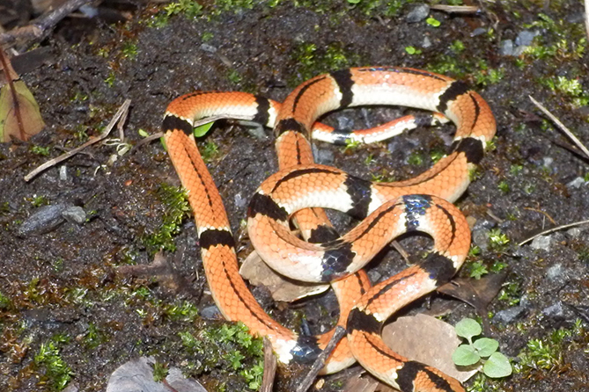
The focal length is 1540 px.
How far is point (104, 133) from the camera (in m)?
0.41
